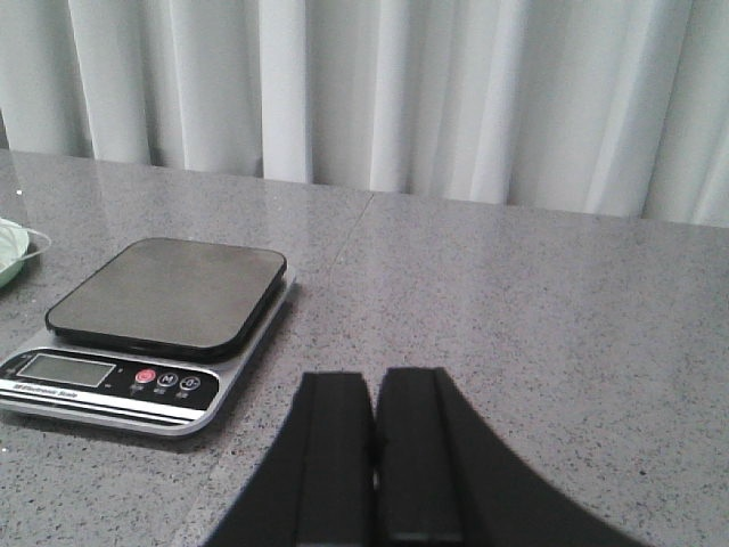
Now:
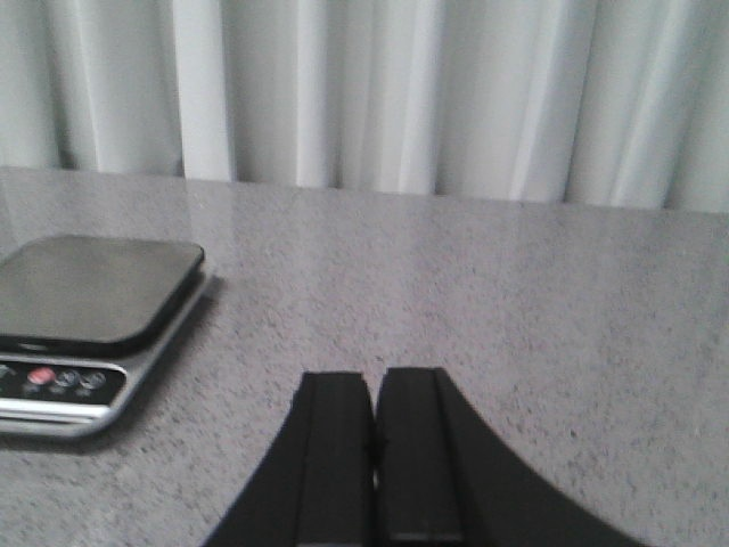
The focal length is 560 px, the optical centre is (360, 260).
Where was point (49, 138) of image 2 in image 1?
[141, 134]
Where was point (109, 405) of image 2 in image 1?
[204, 408]
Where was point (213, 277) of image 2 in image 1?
[292, 284]
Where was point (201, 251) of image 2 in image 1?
[283, 259]
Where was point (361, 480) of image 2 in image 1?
on the gripper
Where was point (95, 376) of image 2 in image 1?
[191, 380]
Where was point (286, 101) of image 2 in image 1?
[364, 106]
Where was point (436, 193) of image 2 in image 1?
[508, 203]
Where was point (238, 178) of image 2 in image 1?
[314, 180]
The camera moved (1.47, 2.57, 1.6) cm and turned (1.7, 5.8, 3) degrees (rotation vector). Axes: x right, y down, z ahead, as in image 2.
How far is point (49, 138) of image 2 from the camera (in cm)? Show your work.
In image 1: (141, 134)
Lens distortion: small
Corrected for the turn = (141, 134) rotated by (-1.7, -5.8, -3) degrees = (68, 159)
Shift in y = 159 - 138 = 21 px
Pixels from centre = 159 - 260 = -101 px
Depth = (focal length × move down - pixels from centre × move ahead) / shift = (560 × 2.57 - (-101) × 1.6) / 21 = (1439.2 - (-161.6)) / 21 = 1600.8 / 21 = 76.2 cm
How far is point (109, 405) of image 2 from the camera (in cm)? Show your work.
In image 1: (204, 408)
Lens distortion: small
Corrected for the turn = (204, 408) rotated by (-1.7, -5.8, -3) degrees = (148, 441)
Shift in x = 148 - 109 = 39 px
Pixels from centre = 148 - 360 = -212 px
Depth = (focal length × move right - pixels from centre × move ahead) / shift = (560 × 1.47 - (-212) × 1.6) / 39 = (823.2 - (-339.2)) / 39 = 1162.4 / 39 = 29.8 cm
